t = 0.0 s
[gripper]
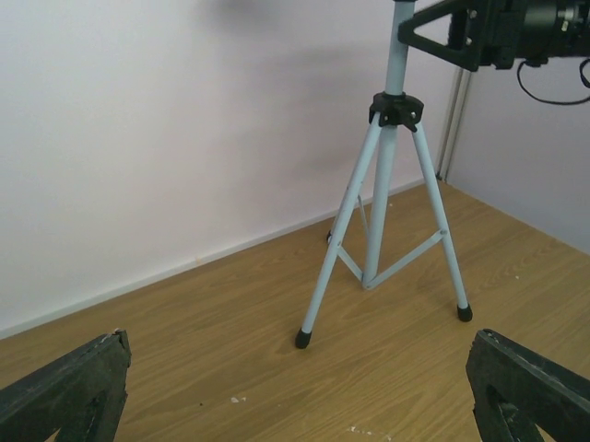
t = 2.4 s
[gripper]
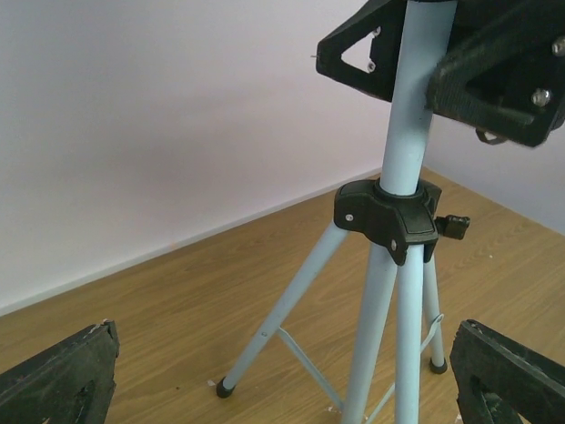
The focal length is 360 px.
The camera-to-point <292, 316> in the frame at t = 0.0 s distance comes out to 0.533 meters.
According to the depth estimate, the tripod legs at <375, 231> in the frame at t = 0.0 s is 0.490 meters from the camera.
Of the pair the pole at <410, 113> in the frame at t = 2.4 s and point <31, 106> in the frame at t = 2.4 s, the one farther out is point <31, 106> in the frame at t = 2.4 s.
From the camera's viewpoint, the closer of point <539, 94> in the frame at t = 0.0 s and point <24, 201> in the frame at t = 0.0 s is point <24, 201> in the frame at t = 0.0 s.
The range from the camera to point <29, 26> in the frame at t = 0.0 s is 0.391 meters.
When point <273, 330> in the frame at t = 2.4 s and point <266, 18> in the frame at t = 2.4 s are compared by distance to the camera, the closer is point <273, 330> in the frame at t = 2.4 s.
